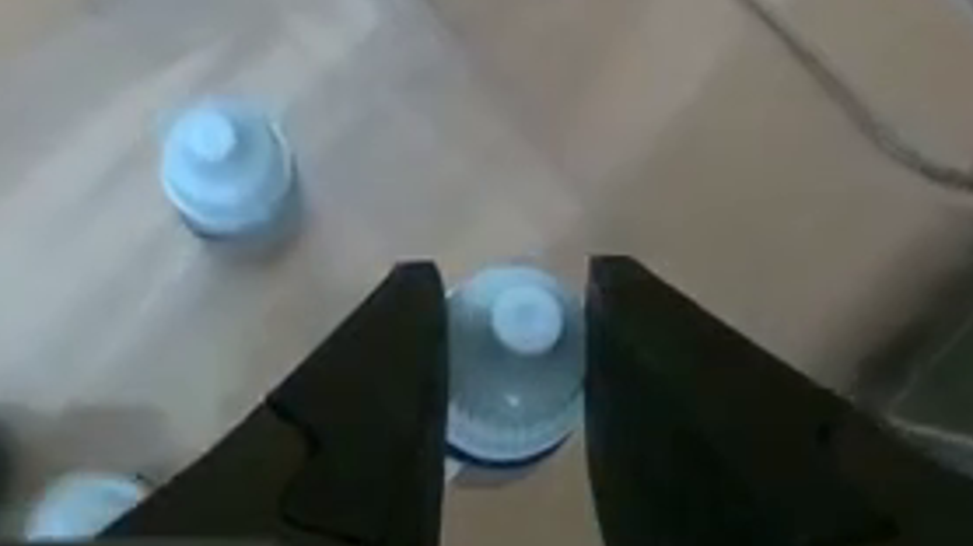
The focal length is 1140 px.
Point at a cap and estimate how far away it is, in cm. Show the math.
Pixel: (225, 155)
Edges: (229, 103), (229, 239)
Size in pixels = 239 - 103 = 136 px
True size ~ 1.9 cm
Depth = focal length * true size / size in pixels = 1140 * 1.9 / 136 = 15.9 cm
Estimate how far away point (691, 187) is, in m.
0.195
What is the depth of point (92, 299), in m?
0.185
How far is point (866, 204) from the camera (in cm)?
19.7
